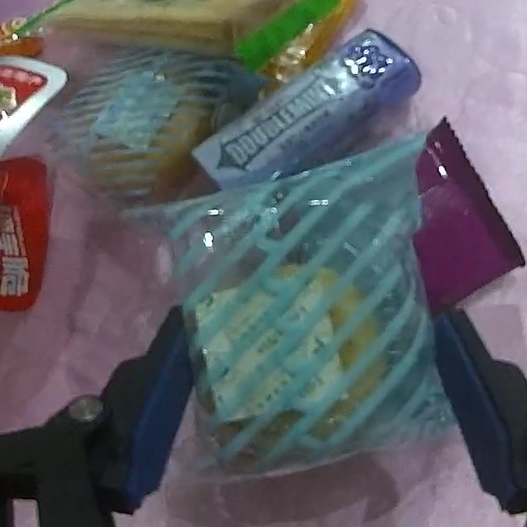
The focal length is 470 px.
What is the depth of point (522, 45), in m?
0.174
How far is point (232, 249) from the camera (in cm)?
10.0
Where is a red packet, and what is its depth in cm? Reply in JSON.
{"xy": [15, 243], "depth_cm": 14.9}
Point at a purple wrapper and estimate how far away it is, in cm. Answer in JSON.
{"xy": [461, 236], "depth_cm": 13.1}
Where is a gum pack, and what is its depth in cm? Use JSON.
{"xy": [309, 121], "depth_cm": 14.2}
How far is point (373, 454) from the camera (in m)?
0.116
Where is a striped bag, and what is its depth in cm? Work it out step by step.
Location: (309, 304)
Opposite edges: (188, 333), (425, 290)
Size in pixels = √((425 - 188)² + (333 - 290)²) = 241 px
True size ≈ 5.5 cm
Distance = focal length · true size / size in pixels = 470 · 5.5 / 241 = 10.7 cm
